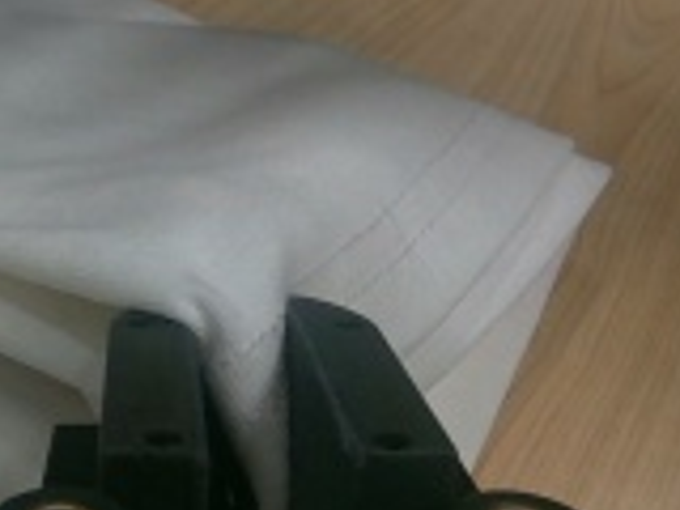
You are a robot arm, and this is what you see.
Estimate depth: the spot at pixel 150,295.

10.3 centimeters.

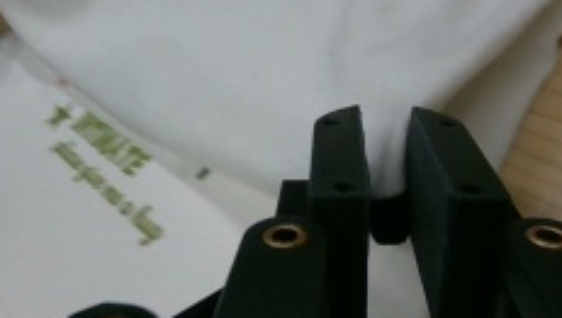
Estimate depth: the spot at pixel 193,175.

20.2 centimeters.

